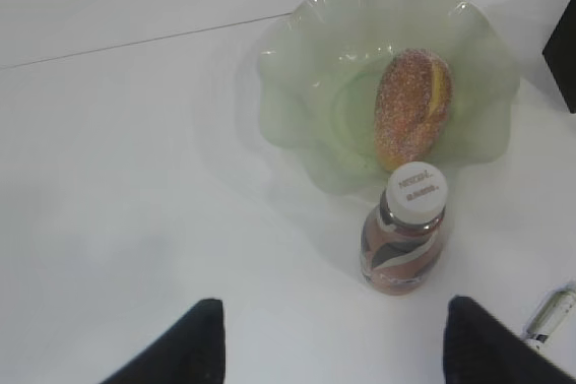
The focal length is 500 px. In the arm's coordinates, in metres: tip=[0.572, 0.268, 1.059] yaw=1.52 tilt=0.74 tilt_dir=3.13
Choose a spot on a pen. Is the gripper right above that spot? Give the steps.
Pen: pixel (552, 314)
Spot straight below the gripper: (339, 378)
Offset right in the picture ≈ 0.164 m
Offset up in the picture ≈ 0.048 m
Picture right, in the arm's axes = (cos(yaw), sin(yaw)) = (cos(1.52), sin(1.52)) = (0.051, 0.999)
Picture up, in the arm's axes = (-sin(yaw), cos(yaw)) = (-0.999, 0.051)
Move = offset right · picture right + offset up · picture up = 0.164 · (0.051, 0.999) + 0.048 · (-0.999, 0.051) = (-0.040, 0.166) m
Target = tip + move = (0.572, 0.268) + (-0.040, 0.166) = (0.532, 0.434) m
Distance to move = √((-0.040)² + 0.166²) = 0.171 m
Lined up (within 0.02 m)? 0.171 ≥ 0.02, so no
